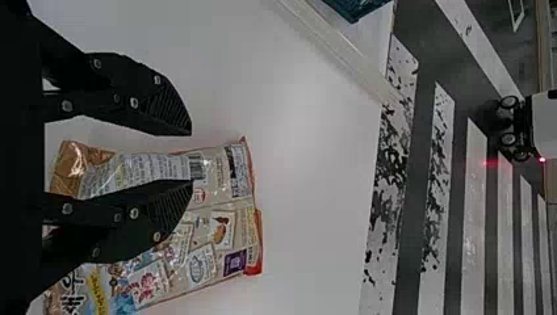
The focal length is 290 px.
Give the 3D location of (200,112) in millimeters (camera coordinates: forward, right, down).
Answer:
(353, -102, -55)

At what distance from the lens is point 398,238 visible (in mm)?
1937

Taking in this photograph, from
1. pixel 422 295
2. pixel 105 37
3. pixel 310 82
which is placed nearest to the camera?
pixel 105 37

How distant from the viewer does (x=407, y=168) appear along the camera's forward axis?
2101 millimetres

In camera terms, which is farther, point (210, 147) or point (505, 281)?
point (505, 281)

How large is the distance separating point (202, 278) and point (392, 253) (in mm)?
1848

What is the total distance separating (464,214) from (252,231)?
2.931 metres

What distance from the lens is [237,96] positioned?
388 mm

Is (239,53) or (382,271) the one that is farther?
(382,271)

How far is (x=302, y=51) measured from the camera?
475 mm

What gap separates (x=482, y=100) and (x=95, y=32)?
3953 millimetres

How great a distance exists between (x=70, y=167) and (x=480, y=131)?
3.739m

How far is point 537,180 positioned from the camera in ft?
15.035

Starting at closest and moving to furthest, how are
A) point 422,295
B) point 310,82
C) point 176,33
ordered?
1. point 176,33
2. point 310,82
3. point 422,295

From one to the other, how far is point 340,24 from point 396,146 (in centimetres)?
164.7

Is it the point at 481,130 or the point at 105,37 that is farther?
the point at 481,130

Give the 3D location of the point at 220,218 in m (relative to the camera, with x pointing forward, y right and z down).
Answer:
(0.314, -0.069, 0.069)

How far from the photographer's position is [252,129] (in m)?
0.398

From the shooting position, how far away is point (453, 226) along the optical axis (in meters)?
2.487

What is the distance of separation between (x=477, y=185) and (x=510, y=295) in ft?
4.617

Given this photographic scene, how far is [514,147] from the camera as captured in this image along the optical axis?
11.555ft

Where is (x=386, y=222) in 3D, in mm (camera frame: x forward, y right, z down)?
(1868, 682, 435)

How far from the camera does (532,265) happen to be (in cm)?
386.7
